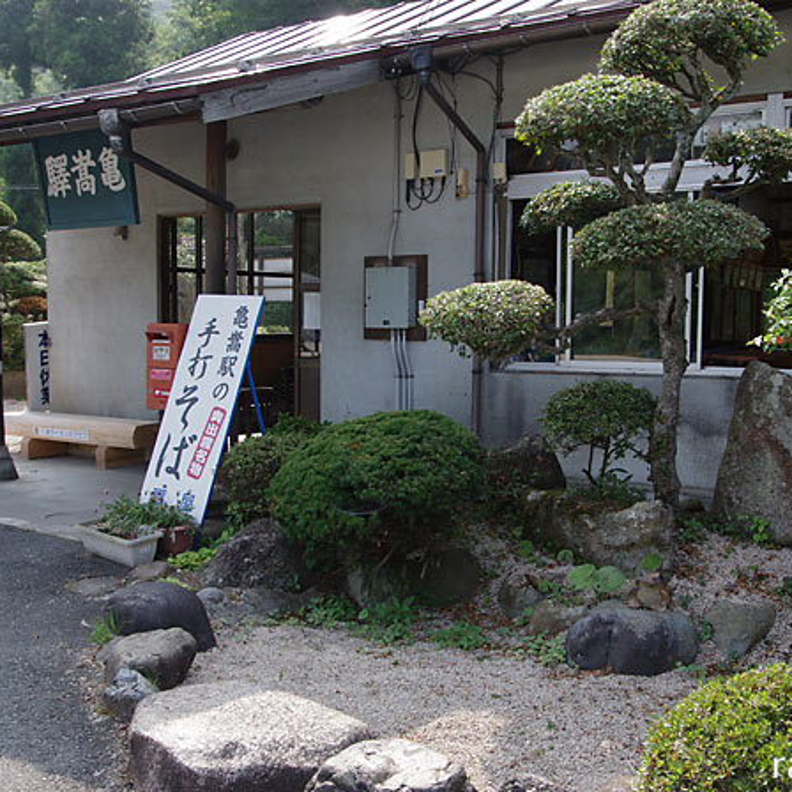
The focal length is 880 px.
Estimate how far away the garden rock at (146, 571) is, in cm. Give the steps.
Edge pixels: (126, 579), (171, 566)
Actual span ≈ 32.2 cm
Span in pixels = sqrt((171 - 126)^2 + (579 - 566)^2) = 47 px
Depth = focal length * actual span / span in pixels = 880 * 32.2 / 47 = 602.9 cm
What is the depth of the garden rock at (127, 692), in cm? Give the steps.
Edge pixels: (144, 675), (107, 713)
Actual span ≈ 24.2 cm
Span in pixels = sqrt((144 - 107)^2 + (713 - 675)^2) = 53 px
Depth = focal length * actual span / span in pixels = 880 * 24.2 / 53 = 401.8 cm
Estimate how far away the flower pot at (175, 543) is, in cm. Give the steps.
Edge pixels: (158, 541), (194, 541)
Actual span ≈ 26.2 cm
Span in pixels = 194 - 158 = 36 px
Depth = focal length * actual span / span in pixels = 880 * 26.2 / 36 = 640.4 cm
